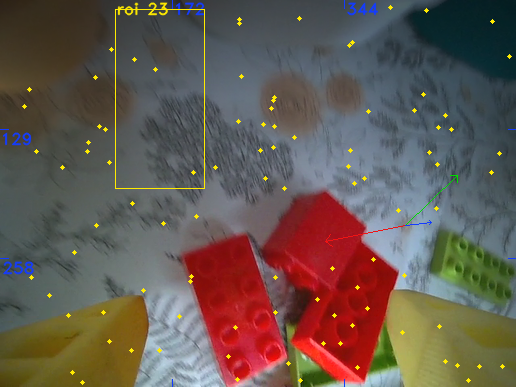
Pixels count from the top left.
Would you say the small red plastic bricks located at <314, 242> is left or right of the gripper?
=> right
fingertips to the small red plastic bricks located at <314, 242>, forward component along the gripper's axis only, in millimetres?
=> 56
